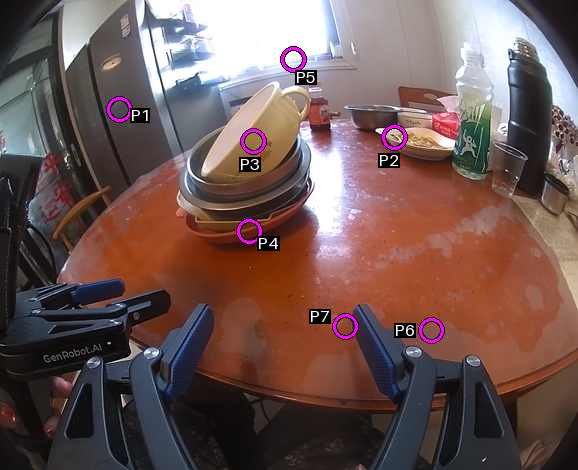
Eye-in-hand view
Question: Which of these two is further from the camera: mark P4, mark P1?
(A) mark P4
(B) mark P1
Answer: B

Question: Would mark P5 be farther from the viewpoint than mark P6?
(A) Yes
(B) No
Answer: A

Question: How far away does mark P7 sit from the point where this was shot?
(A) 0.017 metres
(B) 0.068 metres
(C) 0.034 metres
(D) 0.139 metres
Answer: D

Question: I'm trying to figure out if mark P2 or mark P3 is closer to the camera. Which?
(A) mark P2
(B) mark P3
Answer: B

